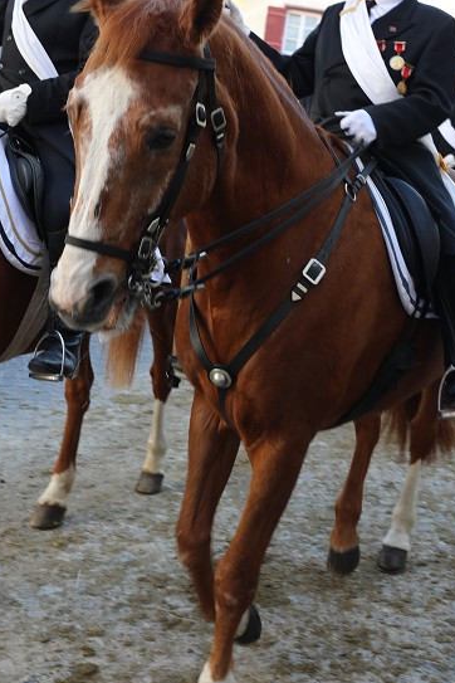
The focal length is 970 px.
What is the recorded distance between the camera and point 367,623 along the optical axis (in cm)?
433

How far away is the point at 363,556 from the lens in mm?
5046

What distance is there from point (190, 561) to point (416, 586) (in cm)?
160

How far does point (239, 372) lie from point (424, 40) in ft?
5.58

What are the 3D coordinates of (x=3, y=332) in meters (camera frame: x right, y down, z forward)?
(-0.95, -0.04, 4.21)

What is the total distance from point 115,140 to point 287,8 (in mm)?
27807

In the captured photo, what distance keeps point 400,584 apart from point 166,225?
8.96ft

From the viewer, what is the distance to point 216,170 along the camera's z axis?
2892 mm

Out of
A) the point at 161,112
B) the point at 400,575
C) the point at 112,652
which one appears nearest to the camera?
the point at 161,112

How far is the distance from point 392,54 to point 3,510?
3.03 m

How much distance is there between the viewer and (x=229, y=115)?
2.82m

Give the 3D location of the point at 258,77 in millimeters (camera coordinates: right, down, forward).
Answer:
(96, -835, 3009)

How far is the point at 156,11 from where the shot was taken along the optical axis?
2.59 metres

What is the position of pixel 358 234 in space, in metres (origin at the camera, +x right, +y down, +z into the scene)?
(0.47, -0.38, 3.45)

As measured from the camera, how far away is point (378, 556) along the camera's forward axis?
4957mm

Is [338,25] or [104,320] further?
[338,25]

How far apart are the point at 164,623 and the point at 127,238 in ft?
7.17

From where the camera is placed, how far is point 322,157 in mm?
3410

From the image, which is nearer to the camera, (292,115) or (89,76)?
(89,76)

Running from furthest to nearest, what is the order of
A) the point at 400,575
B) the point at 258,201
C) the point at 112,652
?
1. the point at 400,575
2. the point at 112,652
3. the point at 258,201

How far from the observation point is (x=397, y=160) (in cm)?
405

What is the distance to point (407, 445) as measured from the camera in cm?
527

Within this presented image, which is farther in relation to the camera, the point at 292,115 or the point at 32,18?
the point at 32,18
